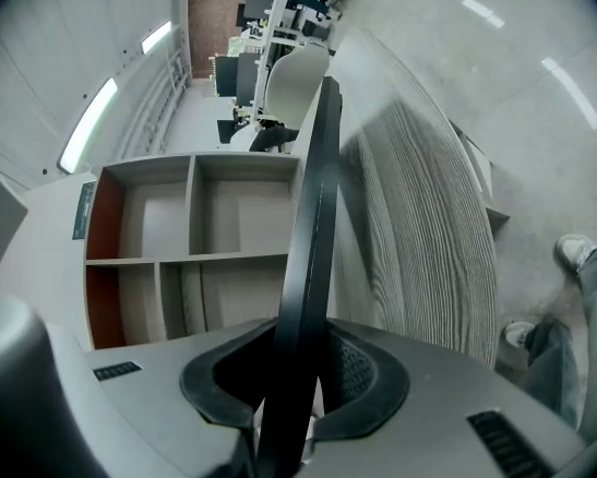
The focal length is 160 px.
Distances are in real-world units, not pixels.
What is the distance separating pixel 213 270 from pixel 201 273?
0.031 metres

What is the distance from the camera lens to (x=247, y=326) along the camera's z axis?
0.298 ft

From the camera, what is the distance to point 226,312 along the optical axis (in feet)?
1.166

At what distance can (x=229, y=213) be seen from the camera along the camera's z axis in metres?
0.409

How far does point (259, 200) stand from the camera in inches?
17.00

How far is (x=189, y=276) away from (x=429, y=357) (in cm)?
43.5

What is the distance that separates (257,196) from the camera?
433 mm

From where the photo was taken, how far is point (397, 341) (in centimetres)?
6.5

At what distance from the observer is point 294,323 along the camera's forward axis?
0.290 feet

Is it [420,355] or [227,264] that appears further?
[227,264]

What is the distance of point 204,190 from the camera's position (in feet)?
1.328

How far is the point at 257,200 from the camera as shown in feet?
1.413

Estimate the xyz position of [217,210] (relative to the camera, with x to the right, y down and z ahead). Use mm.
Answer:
(-212, -75, 405)

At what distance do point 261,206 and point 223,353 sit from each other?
1.313ft

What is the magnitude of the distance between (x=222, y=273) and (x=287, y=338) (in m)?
0.336

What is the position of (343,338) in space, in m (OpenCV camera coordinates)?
(0.022, 0.051, 0.075)

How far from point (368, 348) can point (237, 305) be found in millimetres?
366

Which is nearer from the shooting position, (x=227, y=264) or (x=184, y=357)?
(x=184, y=357)

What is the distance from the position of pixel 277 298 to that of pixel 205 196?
0.325 meters

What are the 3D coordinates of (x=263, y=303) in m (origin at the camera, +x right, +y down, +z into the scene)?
(-0.084, 0.156, 0.379)
